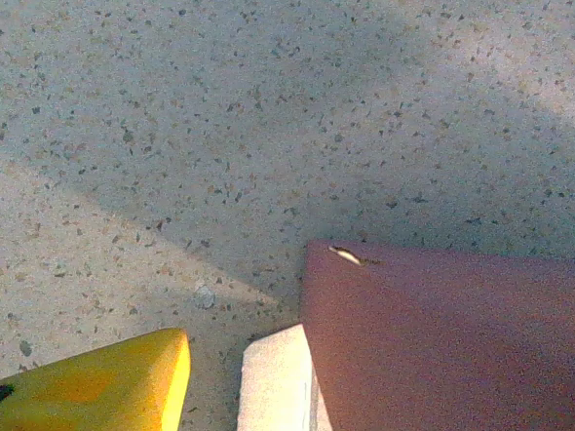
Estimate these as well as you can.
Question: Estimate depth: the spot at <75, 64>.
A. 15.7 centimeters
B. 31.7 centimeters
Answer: A

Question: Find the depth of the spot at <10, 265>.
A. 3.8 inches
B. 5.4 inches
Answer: B

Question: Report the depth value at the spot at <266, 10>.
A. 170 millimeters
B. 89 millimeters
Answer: A

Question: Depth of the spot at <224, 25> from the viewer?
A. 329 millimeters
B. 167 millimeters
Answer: B

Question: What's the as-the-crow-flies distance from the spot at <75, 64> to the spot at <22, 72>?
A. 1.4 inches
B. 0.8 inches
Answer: B

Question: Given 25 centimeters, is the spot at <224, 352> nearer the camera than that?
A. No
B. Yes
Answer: B

